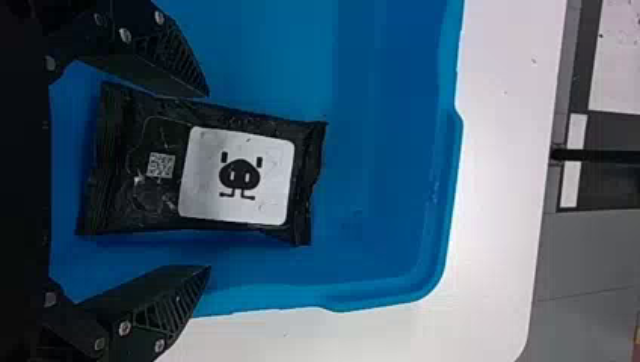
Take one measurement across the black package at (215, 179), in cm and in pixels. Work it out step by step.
True span ~ 13.0 cm
Edge pixels: (95, 158), (310, 196)
Span in pixels = sqrt((310 - 95)**2 + (196 - 158)**2) = 218 px
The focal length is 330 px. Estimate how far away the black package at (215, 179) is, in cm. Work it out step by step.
Depth = focal length * true span / span in pixels = 330 * 13.0 / 218 = 19.7 cm
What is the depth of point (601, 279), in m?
1.601
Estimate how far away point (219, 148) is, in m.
0.204
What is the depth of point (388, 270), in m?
0.214
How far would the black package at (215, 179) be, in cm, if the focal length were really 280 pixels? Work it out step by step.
Depth = focal length * true span / span in pixels = 280 * 13.0 / 218 = 16.7 cm
